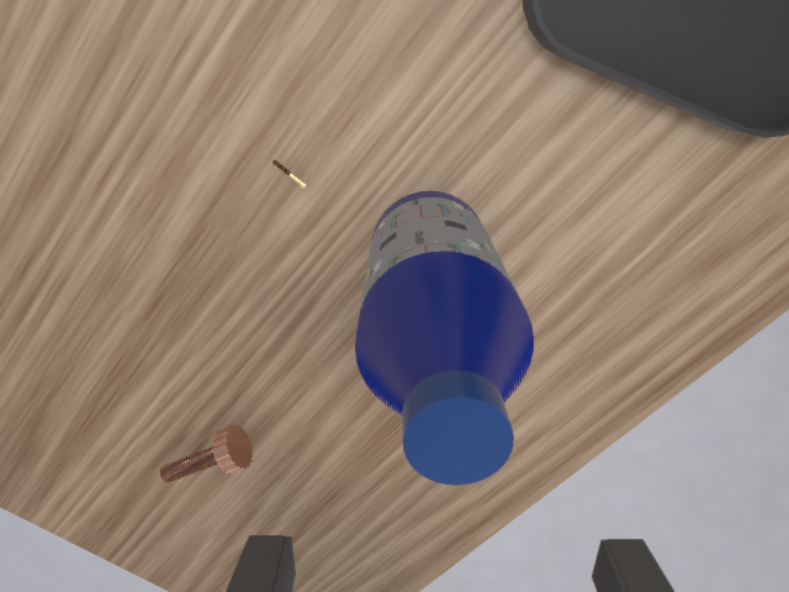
Which is the shorter reach from the fingertips, the bottle located at column 443, row 337 or the bolt located at column 290, row 174? Use a full sentence. Answer: Of the two candidates, the bottle located at column 443, row 337 and the bolt located at column 290, row 174, the one nearest the TCP is the bottle.
How far does the TCP still need to travel forward to reach the level of the bolt located at column 223, row 454? Use a full sentence. Answer: The along-axis distance from the fingertips to the bolt located at column 223, row 454 works out to 0.168 m.
Must the end effector translate rightward to align with the bolt located at column 223, row 454? True or false? Answer: False.
Distance the end effector must still advance to draw even with the point at column 142, row 480? Use a full sentence. Answer: The approach-axis offset between the TCP and the point at column 142, row 480 is 0.194 m.
